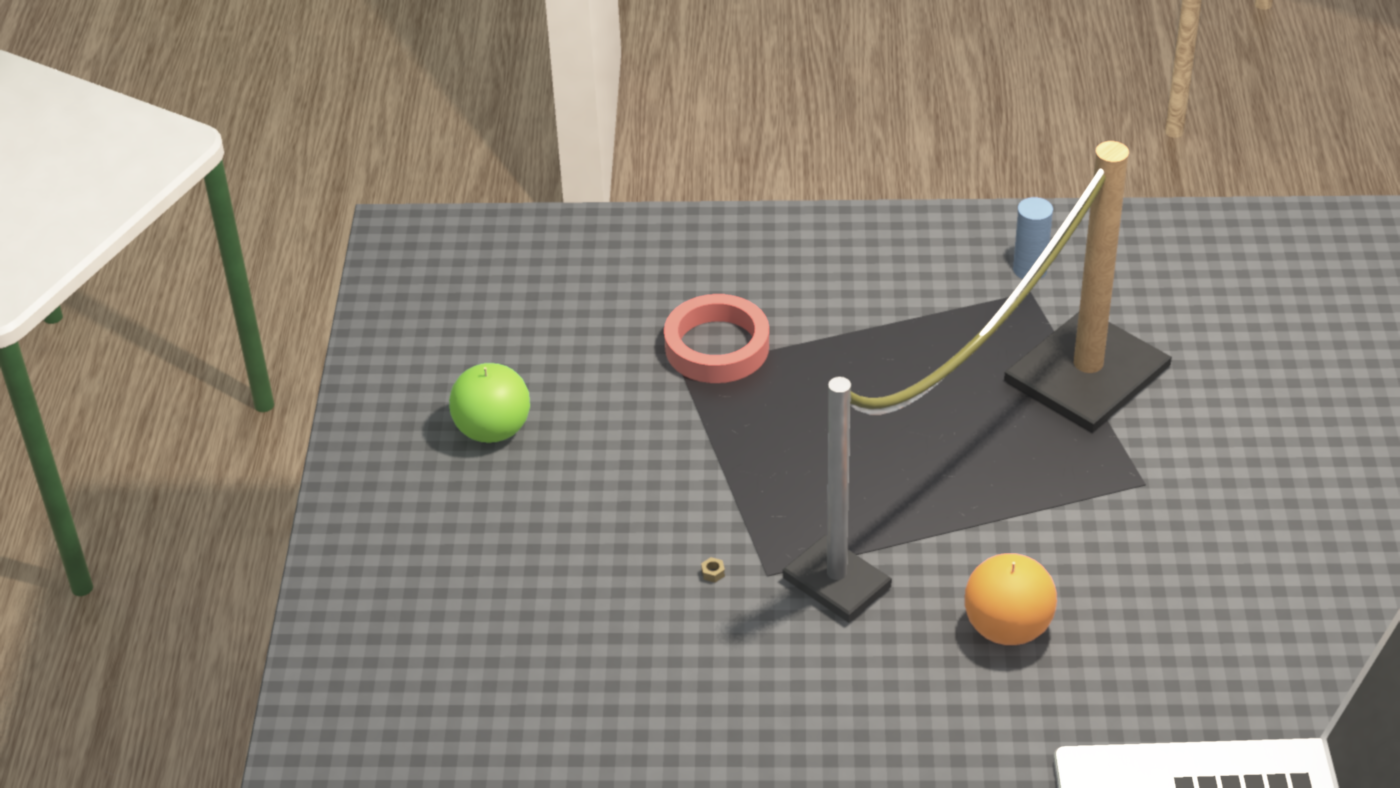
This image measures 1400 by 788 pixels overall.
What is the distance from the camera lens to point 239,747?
2.888 m

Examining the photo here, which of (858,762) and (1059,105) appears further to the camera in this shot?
(1059,105)

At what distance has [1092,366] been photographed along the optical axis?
7.582 ft

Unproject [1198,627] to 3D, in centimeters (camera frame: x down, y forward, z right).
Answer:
(20.4, 210.6, 43.5)

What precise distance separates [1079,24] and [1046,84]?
0.173 meters

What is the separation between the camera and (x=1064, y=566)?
2.162m

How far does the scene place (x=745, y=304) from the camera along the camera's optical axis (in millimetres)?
2389

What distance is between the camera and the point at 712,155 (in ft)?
12.070

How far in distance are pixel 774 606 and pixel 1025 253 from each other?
0.504m

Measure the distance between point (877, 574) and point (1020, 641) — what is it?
0.146 m

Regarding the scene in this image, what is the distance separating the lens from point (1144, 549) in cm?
217.3

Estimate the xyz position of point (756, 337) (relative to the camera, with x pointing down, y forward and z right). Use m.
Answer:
(-0.055, 2.354, 0.055)

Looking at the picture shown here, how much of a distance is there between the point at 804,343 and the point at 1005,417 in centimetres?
21.8

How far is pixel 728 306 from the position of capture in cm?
239.2

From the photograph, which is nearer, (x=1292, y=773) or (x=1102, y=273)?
(x=1292, y=773)

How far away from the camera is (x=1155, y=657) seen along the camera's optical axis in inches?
82.01

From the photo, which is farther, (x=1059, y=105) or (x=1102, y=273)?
(x=1059, y=105)
